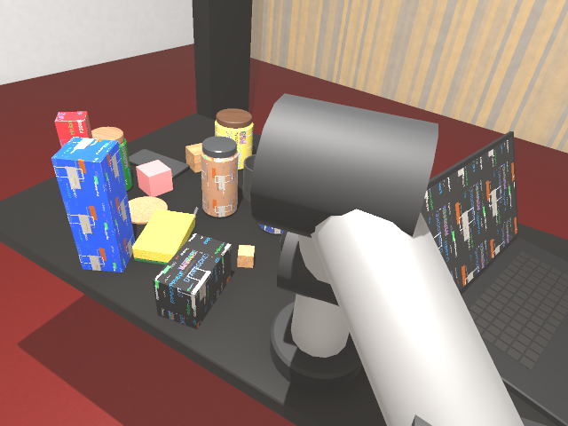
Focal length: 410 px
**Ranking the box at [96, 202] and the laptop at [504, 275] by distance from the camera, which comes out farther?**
I'd go with the laptop.

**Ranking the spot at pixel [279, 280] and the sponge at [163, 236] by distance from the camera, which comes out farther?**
I'd go with the sponge at [163, 236].

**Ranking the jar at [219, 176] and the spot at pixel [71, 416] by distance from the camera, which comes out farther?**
I'd go with the spot at pixel [71, 416].

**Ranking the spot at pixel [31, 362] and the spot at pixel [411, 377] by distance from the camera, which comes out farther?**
I'd go with the spot at pixel [31, 362].

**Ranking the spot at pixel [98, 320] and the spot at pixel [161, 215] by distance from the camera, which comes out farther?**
I'd go with the spot at pixel [98, 320].

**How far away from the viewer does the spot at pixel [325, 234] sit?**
I'd estimate 27.7 centimetres.

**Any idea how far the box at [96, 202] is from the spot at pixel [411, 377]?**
~50.5 centimetres

